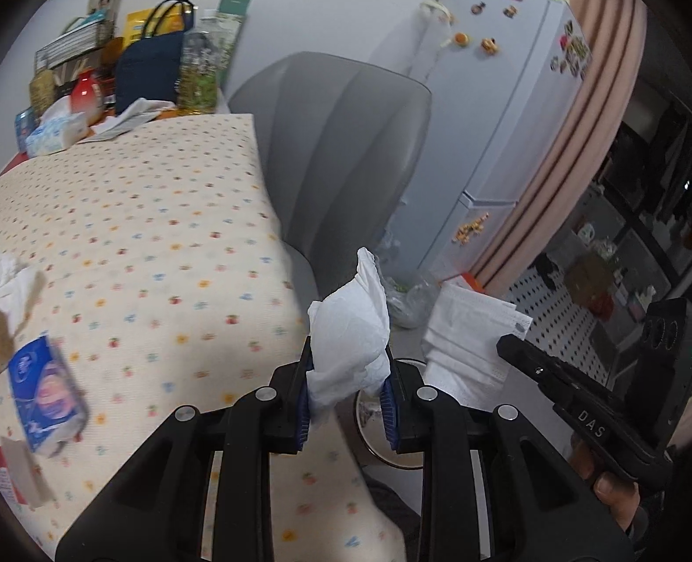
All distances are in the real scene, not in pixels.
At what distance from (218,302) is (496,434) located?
0.584ft

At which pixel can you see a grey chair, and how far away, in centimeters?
[345,148], 49.1 centimeters

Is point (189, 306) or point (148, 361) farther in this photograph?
point (189, 306)

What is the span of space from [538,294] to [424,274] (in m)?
1.356

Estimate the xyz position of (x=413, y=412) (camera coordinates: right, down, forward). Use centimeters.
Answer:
(2.1, 4.1, 7.6)

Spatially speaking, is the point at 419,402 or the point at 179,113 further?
the point at 179,113

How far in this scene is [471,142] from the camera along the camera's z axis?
0.762 meters

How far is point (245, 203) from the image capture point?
0.253 meters

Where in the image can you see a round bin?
(371, 438)

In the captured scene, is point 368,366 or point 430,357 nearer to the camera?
point 368,366

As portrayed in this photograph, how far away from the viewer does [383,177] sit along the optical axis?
0.418 meters

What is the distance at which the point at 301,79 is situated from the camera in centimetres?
48.0

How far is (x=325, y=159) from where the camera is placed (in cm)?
52.6

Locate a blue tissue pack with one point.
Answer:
(48, 394)

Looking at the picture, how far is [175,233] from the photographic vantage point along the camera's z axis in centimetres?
20.2

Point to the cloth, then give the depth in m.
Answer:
(147, 236), 0.190 m

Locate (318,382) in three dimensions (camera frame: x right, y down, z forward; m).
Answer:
(-0.009, 0.036, 0.090)

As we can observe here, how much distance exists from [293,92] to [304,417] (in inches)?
24.92

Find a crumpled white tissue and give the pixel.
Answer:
(351, 328)

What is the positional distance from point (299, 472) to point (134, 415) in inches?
4.01

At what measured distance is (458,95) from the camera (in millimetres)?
723

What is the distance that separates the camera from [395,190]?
408 millimetres
